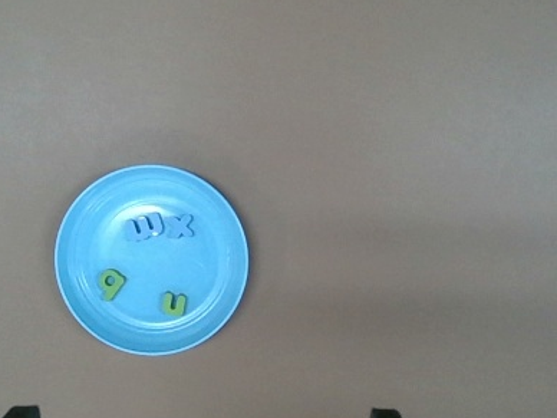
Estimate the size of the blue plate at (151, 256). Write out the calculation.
Physical size ~ 19.9 cm
Edge pixels: (55, 259), (247, 259)
Apparent size = 247 - 55 = 192 px
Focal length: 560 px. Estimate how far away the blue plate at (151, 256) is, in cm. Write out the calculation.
Distance = focal length * physical size / apparent size = 560 * 19.9 / 192 = 58.0 cm
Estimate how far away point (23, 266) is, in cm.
59.6
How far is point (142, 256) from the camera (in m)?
0.594
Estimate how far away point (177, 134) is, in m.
0.585
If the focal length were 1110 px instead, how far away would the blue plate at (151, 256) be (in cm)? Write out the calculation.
Distance = focal length * physical size / apparent size = 1110 * 19.9 / 192 = 115.0 cm
